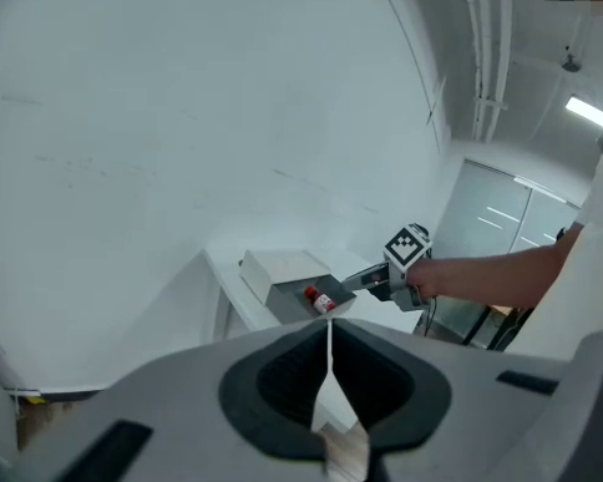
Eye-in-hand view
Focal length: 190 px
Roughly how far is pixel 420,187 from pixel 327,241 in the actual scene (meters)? 1.64
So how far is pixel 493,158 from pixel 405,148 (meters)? 2.25
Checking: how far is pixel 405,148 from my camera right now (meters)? 1.23
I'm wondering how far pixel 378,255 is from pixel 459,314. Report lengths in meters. 1.90
